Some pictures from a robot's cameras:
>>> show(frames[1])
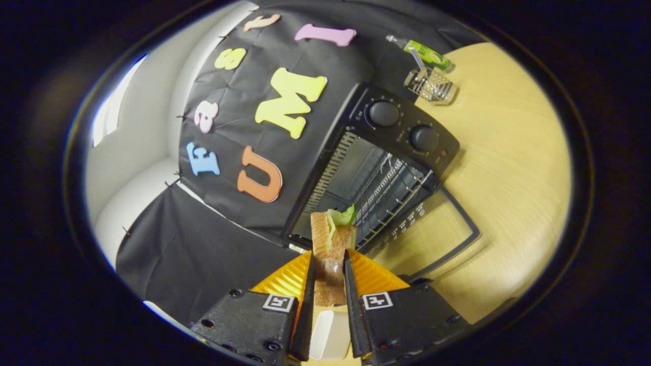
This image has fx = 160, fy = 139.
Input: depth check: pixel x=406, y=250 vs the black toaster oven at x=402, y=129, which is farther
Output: pixel x=406, y=250
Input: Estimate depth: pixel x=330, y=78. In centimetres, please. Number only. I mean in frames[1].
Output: 55.2
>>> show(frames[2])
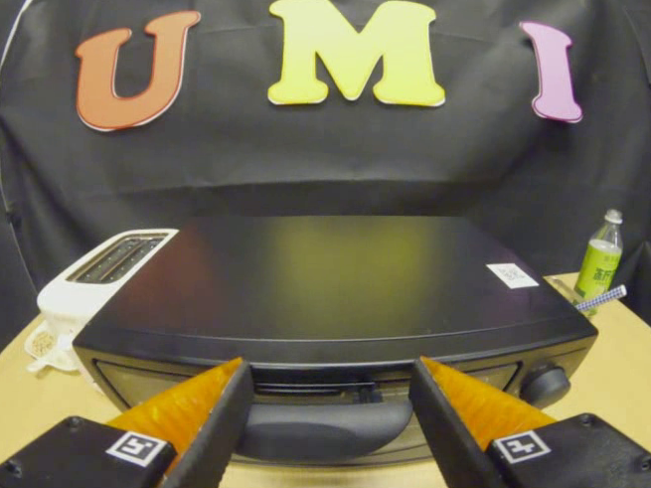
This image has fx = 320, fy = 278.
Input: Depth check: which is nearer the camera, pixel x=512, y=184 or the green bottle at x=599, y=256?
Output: green bottle at x=599, y=256
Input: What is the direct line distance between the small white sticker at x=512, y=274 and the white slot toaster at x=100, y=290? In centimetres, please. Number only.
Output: 35.6
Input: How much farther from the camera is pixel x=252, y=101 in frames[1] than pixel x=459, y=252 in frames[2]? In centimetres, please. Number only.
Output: 39.1
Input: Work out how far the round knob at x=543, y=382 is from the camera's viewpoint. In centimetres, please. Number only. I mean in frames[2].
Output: 14.0
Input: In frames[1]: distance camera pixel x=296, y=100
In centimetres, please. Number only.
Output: 62.1
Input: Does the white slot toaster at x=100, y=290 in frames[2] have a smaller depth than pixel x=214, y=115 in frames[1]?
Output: Yes.
